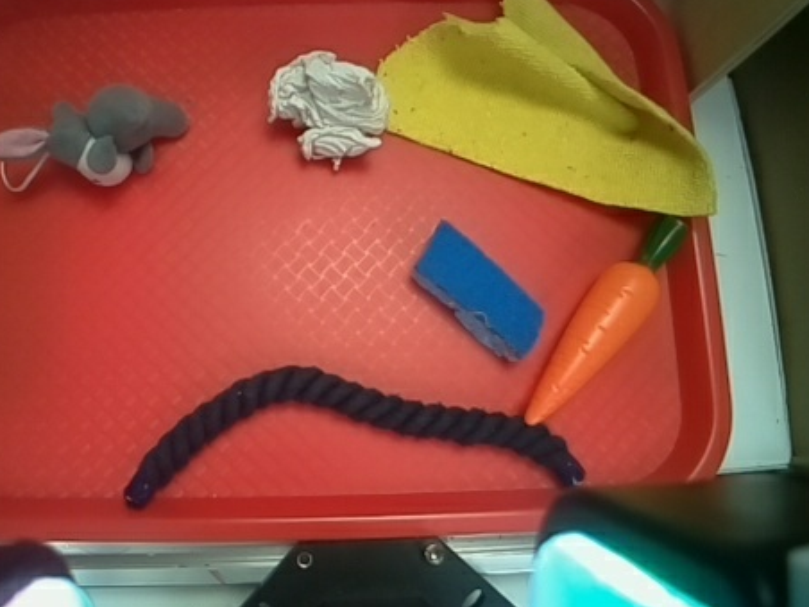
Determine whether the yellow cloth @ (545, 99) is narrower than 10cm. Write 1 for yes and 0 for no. 1
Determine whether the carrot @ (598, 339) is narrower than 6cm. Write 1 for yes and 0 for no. 1
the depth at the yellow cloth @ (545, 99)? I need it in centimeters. I'd say 30.5cm.
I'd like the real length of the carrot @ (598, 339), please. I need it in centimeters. 12.2cm or so.
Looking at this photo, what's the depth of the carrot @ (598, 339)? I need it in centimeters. Close to 28.1cm.
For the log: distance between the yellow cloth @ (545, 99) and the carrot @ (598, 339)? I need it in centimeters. approx 13.0cm
